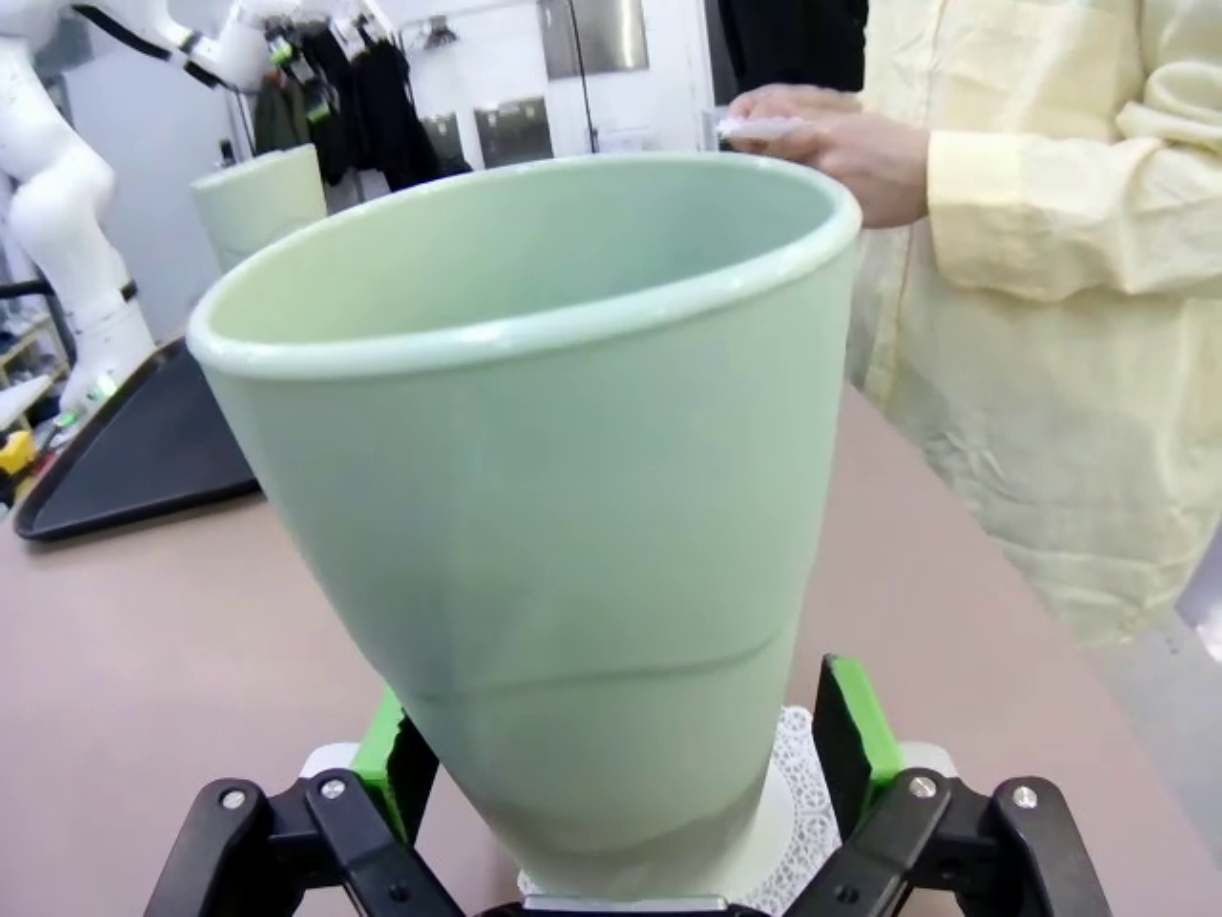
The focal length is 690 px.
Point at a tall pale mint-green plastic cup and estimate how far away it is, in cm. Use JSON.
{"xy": [554, 480], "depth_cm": 5.9}
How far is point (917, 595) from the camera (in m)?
0.225
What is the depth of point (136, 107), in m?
3.035
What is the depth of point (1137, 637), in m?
0.498
